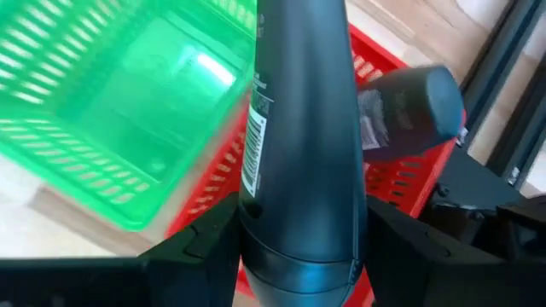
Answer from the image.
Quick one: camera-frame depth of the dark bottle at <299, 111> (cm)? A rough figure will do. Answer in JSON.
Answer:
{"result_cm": 6}
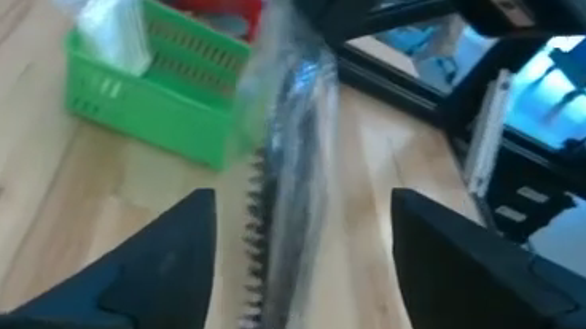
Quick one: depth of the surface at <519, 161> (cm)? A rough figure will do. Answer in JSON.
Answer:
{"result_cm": 70}
